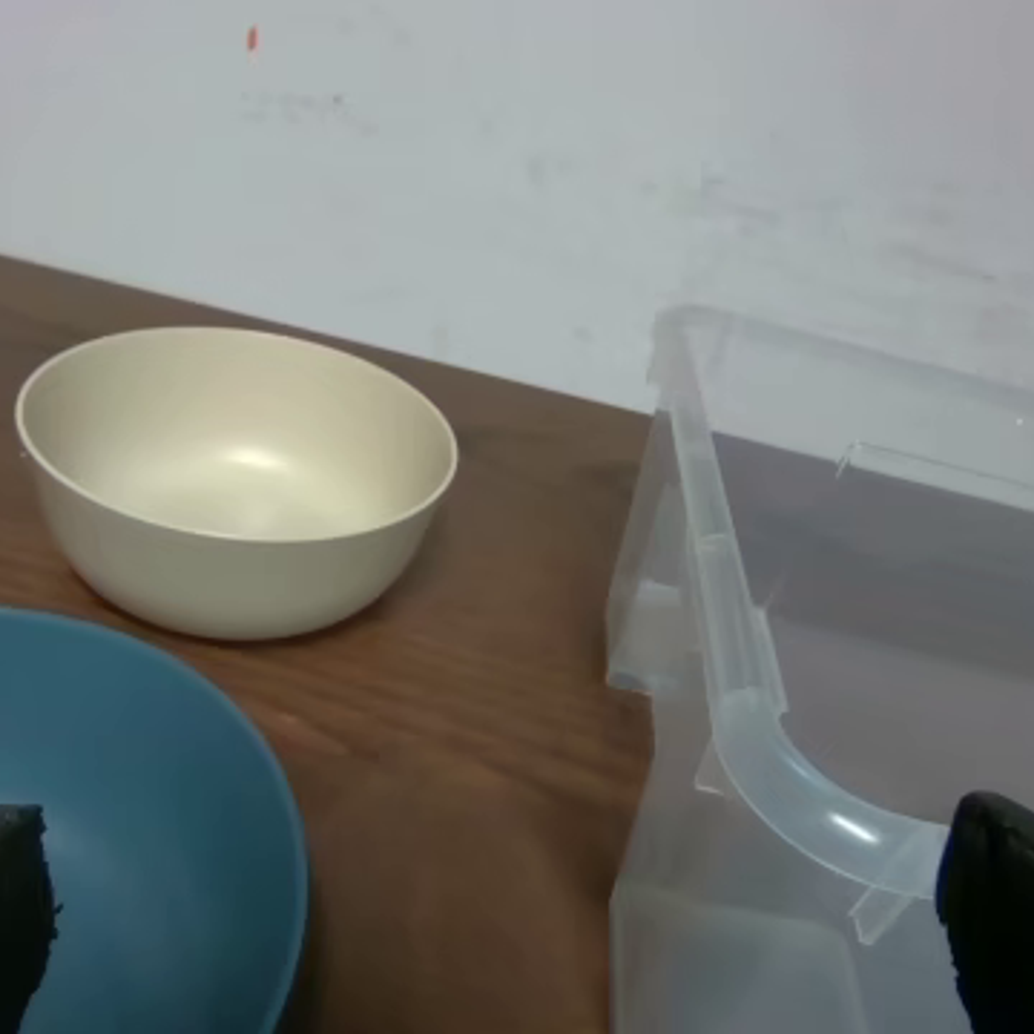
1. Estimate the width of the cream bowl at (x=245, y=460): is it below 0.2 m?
yes
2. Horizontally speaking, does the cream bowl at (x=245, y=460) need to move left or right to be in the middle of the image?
right
